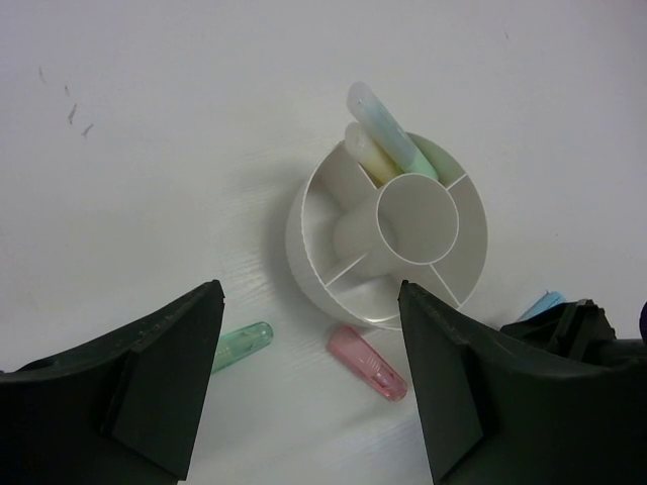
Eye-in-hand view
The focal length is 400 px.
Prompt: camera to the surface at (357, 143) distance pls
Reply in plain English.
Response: Depth: 11.0 inches.

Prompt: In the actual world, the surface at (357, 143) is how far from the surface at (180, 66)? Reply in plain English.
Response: That's roughly 7.6 inches.

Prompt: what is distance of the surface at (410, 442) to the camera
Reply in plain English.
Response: Approximately 14.0 inches.

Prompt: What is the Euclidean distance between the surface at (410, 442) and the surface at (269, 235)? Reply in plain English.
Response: My estimate is 8.9 inches.

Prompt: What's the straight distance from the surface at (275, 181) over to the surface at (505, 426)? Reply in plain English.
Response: Close to 12.5 inches.

